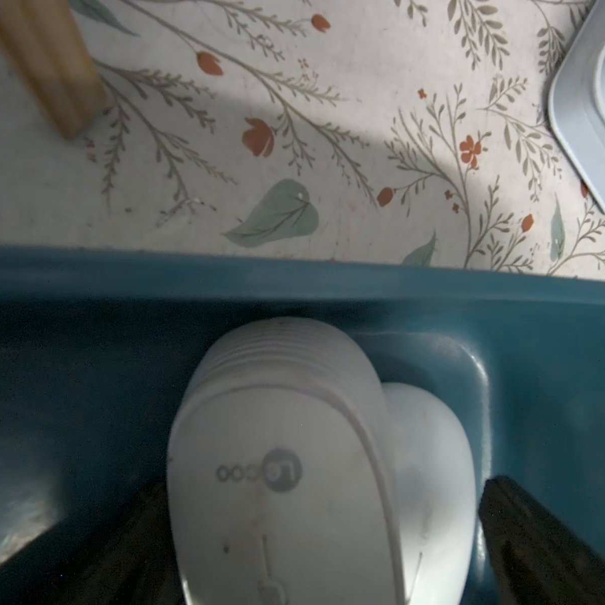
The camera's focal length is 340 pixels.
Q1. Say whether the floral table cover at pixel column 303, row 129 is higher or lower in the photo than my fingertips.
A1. higher

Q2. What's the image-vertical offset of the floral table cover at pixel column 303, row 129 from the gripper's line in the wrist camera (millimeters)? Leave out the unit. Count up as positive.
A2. 85

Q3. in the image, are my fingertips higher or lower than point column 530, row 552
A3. higher

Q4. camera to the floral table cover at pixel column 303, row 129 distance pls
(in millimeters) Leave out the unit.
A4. 120

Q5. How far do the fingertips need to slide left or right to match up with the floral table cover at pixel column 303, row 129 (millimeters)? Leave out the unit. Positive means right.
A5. -7

